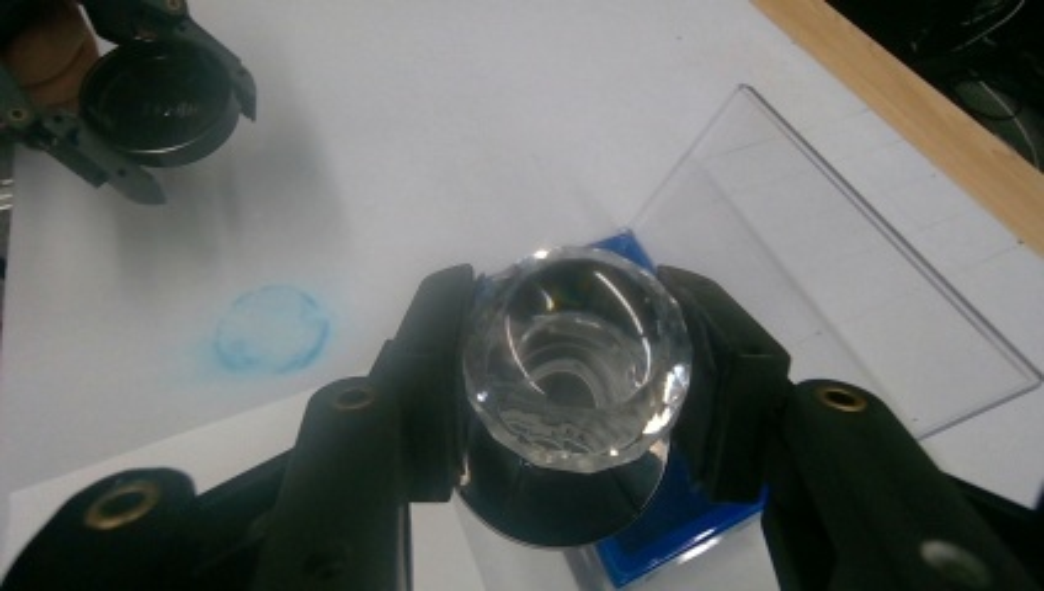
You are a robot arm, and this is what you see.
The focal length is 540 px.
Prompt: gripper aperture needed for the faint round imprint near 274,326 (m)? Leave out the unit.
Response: 0.048

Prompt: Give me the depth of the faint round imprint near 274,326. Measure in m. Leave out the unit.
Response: 0.239

